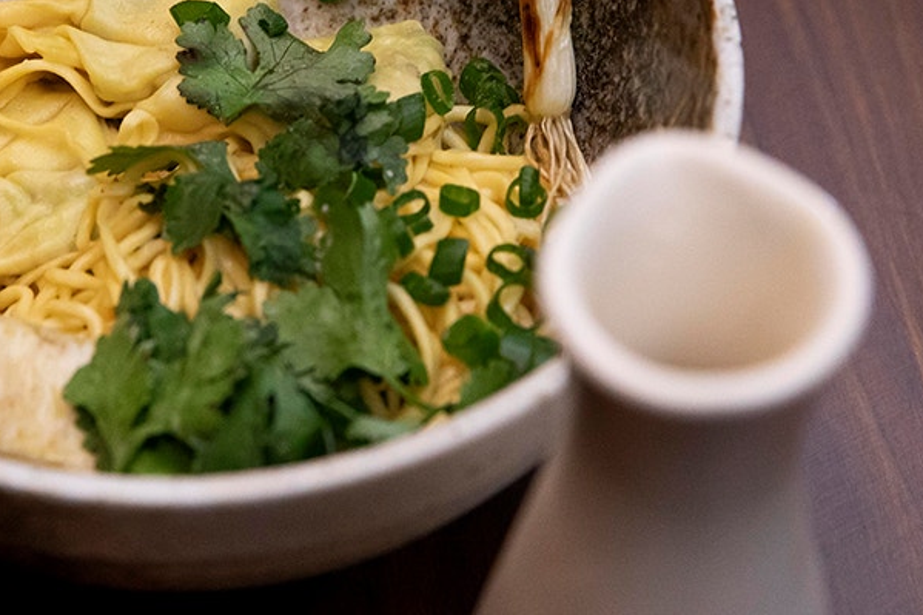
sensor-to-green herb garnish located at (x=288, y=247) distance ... 418 millimeters
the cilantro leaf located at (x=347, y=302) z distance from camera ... 407 millimeters
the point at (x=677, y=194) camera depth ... 308 millimeters
